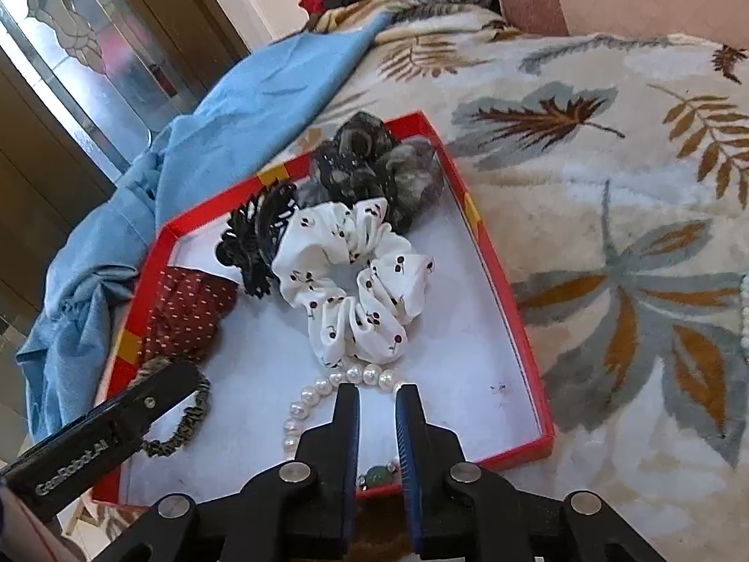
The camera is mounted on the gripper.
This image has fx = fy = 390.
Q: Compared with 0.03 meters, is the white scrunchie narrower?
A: no
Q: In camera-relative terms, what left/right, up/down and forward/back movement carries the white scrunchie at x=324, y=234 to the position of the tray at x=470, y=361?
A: right by 0.068 meters, down by 0.059 meters, back by 0.012 meters
